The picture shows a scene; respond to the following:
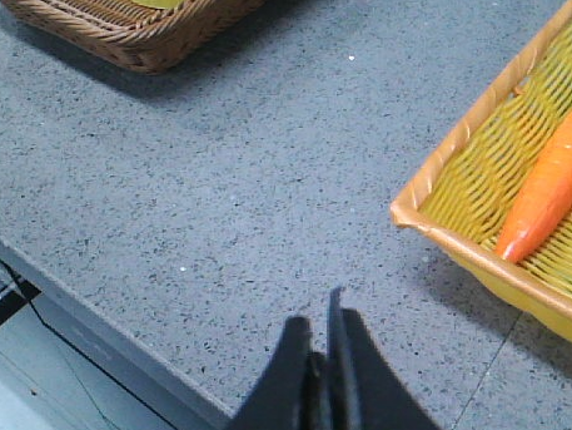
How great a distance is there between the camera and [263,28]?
0.54 m

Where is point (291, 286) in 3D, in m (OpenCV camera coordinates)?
(0.003, 0.042, 0.364)

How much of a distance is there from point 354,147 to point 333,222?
0.237 feet

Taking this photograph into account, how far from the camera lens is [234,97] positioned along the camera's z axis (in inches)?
18.92

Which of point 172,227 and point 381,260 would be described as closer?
point 381,260

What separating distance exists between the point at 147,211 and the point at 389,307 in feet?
0.56

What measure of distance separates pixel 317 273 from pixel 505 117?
0.15 meters

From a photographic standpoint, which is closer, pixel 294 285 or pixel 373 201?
pixel 294 285

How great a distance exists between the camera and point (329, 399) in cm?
10.0

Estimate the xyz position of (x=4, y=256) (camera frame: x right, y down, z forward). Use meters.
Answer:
(-0.180, 0.026, 0.408)

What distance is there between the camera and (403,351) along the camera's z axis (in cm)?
33.2

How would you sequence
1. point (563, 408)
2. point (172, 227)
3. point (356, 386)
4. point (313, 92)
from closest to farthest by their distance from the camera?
point (356, 386)
point (563, 408)
point (172, 227)
point (313, 92)

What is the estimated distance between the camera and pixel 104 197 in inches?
16.45

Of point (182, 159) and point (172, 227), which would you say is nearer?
point (172, 227)

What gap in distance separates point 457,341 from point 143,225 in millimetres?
205

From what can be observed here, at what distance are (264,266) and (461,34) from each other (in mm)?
291

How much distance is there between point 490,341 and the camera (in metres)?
0.33

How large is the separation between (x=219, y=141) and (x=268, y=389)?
1.222 feet

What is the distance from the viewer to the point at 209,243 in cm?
38.7

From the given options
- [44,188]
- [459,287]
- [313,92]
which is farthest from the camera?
[313,92]

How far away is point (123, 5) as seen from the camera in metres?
0.55

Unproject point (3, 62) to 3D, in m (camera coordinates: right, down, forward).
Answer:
(-0.235, -0.128, 0.525)

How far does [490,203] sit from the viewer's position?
362mm
